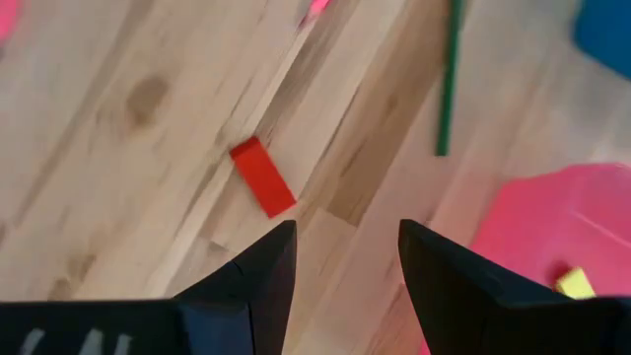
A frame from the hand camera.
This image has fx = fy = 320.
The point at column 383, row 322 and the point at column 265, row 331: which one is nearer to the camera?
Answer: The point at column 265, row 331, it seems.
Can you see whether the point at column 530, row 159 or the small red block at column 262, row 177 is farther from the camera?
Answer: It's the point at column 530, row 159.
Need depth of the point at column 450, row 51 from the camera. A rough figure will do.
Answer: 0.22 m from the camera.
